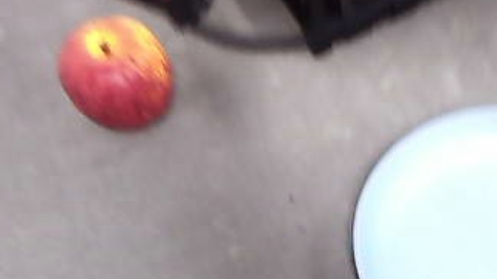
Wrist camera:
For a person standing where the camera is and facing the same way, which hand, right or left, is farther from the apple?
right
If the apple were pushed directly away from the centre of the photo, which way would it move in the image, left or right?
left
